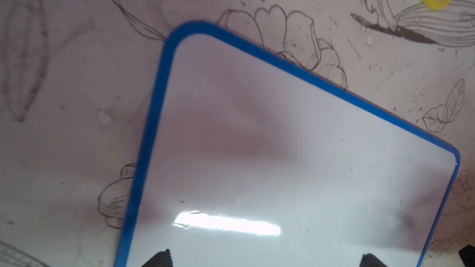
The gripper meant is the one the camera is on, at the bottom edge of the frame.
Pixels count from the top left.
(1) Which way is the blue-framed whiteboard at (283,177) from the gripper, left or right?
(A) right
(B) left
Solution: A
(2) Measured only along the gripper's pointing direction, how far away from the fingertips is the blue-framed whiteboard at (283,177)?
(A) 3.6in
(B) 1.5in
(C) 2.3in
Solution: C
